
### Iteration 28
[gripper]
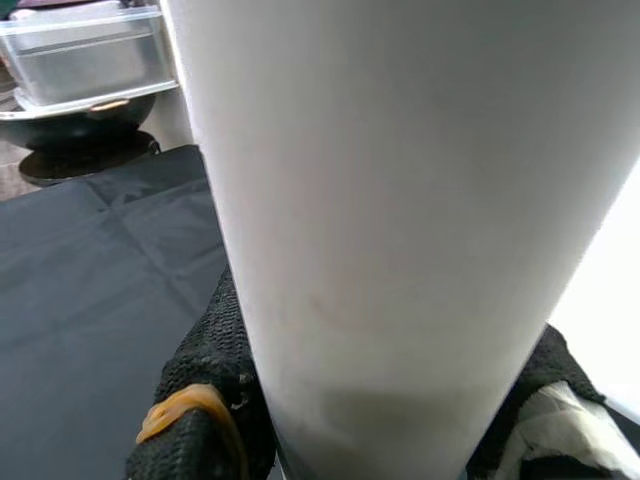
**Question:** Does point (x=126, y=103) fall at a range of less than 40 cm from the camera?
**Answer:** No.


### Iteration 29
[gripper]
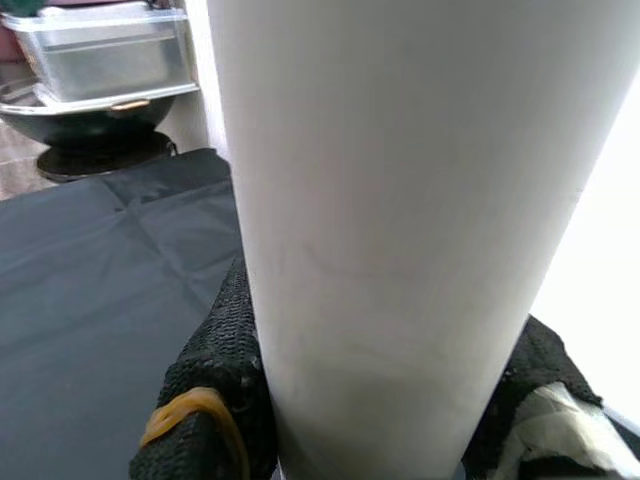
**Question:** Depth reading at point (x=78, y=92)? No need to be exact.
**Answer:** Approx. 74 cm.

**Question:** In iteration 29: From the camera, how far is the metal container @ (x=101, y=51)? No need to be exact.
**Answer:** Approx. 73 cm.

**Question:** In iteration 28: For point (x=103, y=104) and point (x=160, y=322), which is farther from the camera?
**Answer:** Point (x=103, y=104).

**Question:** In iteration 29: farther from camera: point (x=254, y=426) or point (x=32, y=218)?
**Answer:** Point (x=32, y=218).

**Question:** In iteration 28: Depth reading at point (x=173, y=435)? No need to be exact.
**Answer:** Approx. 6 cm.

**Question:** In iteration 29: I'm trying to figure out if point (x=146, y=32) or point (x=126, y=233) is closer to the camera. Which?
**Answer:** Point (x=126, y=233).

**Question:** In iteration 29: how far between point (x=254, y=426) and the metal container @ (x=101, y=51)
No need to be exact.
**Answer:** Approx. 85 cm.

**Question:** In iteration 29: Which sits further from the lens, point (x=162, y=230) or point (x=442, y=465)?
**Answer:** Point (x=162, y=230).

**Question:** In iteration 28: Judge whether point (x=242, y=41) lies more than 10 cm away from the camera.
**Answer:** No.

